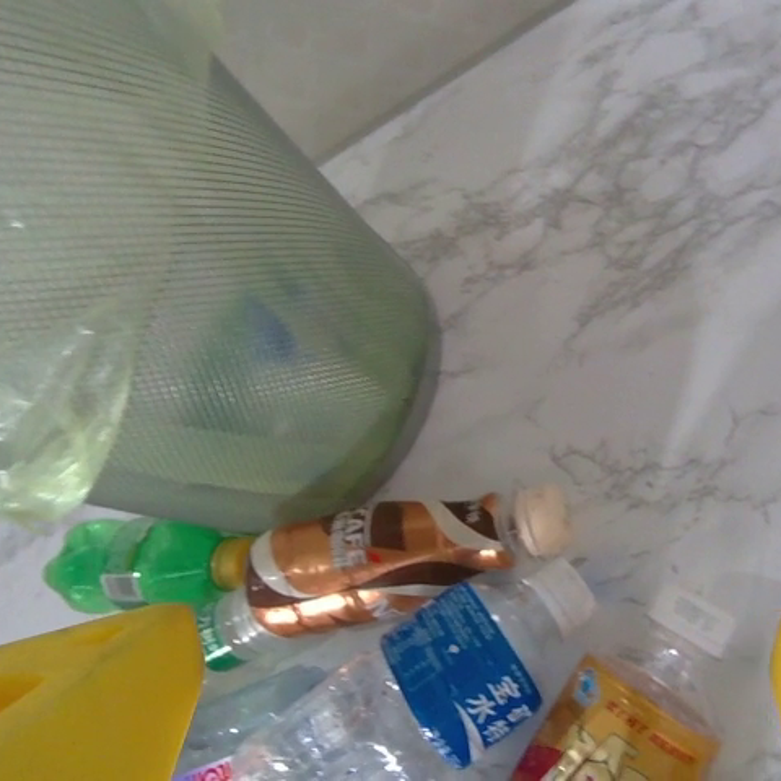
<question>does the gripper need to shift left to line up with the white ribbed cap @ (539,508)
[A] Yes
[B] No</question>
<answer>B</answer>
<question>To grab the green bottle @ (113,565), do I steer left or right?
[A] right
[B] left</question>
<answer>B</answer>
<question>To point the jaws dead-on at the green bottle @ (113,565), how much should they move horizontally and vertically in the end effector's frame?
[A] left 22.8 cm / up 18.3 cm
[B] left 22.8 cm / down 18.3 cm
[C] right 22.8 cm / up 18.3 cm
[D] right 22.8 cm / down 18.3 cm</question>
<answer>B</answer>
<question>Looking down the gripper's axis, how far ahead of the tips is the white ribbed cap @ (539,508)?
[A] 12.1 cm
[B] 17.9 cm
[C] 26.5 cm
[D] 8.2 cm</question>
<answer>B</answer>
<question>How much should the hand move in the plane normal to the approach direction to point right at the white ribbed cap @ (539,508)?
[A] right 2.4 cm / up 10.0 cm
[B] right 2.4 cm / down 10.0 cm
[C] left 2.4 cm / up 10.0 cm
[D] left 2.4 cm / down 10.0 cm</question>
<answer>B</answer>
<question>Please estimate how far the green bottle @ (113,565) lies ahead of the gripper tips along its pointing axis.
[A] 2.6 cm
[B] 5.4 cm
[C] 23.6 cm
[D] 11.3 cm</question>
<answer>C</answer>
